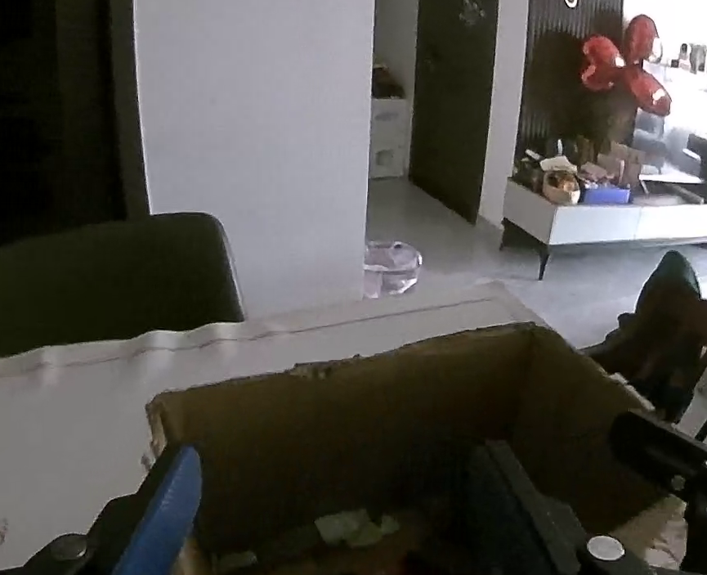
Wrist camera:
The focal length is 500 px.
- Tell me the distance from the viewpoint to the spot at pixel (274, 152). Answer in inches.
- Its depth is about 49.8 inches.
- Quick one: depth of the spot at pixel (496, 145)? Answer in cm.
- Around 256.3 centimetres.
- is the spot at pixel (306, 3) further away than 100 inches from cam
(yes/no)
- no
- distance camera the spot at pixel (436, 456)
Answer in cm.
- I'd estimate 32.1 centimetres.
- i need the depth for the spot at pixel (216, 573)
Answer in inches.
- The camera is 10.7 inches from the spot at pixel (216, 573).
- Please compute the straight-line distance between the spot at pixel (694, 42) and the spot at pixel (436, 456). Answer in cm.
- approx 343.6 centimetres
